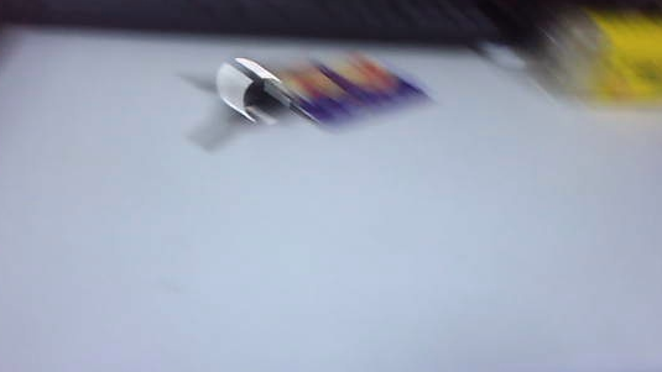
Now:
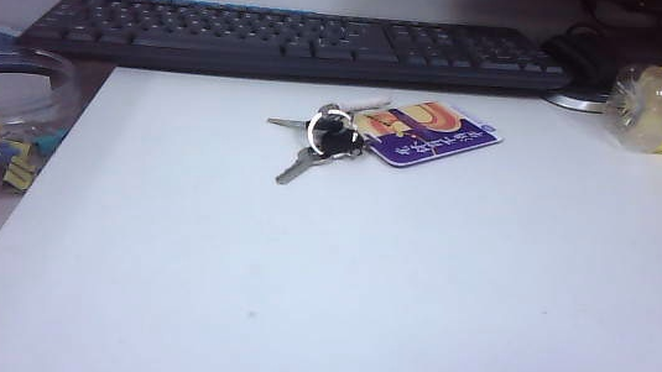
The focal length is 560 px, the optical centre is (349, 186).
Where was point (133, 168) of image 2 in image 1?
[41, 139]
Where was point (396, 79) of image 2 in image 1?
[326, 36]
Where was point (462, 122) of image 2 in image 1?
[393, 79]
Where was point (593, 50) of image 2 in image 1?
[521, 1]
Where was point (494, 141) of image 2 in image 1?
[426, 97]
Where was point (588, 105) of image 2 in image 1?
[517, 58]
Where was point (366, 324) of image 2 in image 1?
[297, 289]
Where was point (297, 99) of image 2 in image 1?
[222, 59]
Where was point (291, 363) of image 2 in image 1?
[219, 334]
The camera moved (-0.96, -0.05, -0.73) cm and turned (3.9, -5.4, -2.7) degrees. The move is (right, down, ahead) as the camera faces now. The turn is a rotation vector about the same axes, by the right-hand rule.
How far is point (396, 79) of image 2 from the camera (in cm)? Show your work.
Match in image 1: (326, 36)
Lens distortion: small
Without the rotation = (326, 36) rotated by (-3.9, 5.4, 2.7) degrees = (385, 76)
Shift in x = 385 - 396 = -11 px
Pixels from centre = 385 - 349 = 36 px
Depth = (focal length · move right - pixels from centre · move ahead) / shift = (560 · (-0.96) - 36 · (-0.73)) / (-11) = (-537.6 - (-26.28)) / (-11) = -511.32 / (-11) = 46.5 cm
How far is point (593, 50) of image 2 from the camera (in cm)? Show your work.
Match in image 1: (521, 1)
Lens distortion: small
Without the rotation = (521, 1) rotated by (-3.9, 5.4, 2.7) degrees = (584, 46)
Shift in x = 584 - 593 = -9 px, too small to triangulate
Estimated depth ≈ 52.2 cm
